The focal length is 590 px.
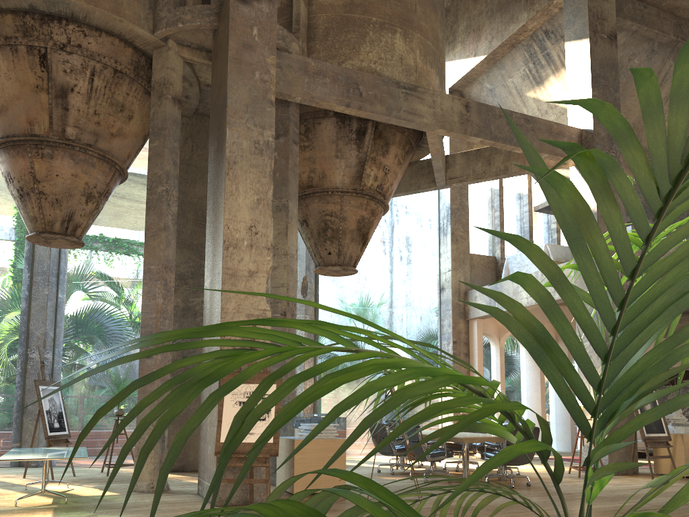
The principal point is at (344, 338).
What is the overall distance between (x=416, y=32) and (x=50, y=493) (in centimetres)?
889

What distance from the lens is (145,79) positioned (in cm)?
896

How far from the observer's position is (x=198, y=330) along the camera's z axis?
1.81ft

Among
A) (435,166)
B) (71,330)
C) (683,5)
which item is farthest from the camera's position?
(71,330)

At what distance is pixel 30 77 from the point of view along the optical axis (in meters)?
8.11

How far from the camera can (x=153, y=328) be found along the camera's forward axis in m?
8.12

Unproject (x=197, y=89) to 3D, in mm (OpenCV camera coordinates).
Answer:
(-2425, -4110, 9754)

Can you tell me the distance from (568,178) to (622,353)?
15.4 meters

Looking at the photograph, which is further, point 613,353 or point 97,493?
point 97,493

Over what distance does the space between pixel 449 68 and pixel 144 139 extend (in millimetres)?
9038

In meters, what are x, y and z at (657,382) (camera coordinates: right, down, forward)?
(0.28, 0.04, 0.54)

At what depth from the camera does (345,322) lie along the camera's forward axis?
2183 inches

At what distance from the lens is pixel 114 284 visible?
45.8m

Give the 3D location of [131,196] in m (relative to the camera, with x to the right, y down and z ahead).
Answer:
(-16.93, -11.25, 47.01)

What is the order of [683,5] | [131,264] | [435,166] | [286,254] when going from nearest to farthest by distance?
[286,254] < [435,166] < [683,5] < [131,264]

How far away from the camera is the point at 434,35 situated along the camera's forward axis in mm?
10363

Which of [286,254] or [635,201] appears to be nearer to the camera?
[635,201]

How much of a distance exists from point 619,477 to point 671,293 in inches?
417

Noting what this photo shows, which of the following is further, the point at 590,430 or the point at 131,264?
the point at 131,264

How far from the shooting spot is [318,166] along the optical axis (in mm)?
10194

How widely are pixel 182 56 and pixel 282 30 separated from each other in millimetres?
1552

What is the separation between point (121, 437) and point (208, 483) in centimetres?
3353

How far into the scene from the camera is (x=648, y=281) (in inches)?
18.5
